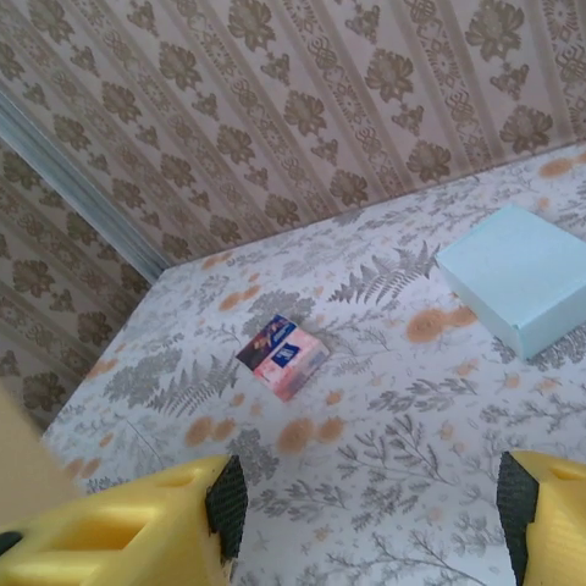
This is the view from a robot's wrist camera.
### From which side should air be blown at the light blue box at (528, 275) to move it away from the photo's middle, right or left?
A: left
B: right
A

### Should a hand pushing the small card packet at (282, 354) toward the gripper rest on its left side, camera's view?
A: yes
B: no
A

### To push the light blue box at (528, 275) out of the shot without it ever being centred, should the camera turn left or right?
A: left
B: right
A

